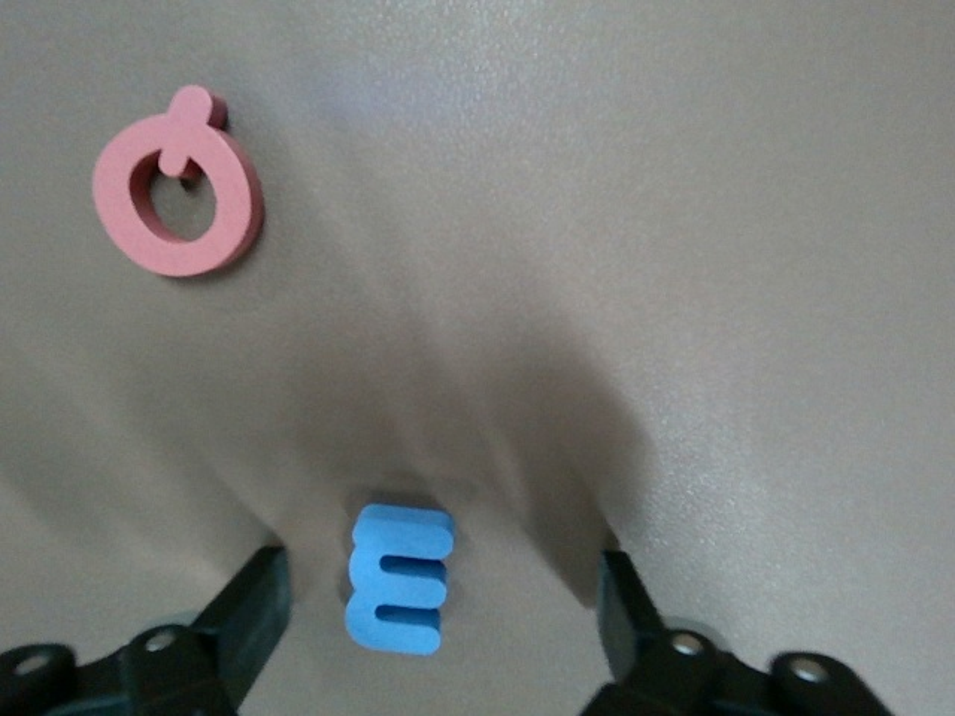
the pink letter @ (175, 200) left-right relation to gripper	left
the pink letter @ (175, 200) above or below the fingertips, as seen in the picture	above
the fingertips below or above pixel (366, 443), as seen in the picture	below
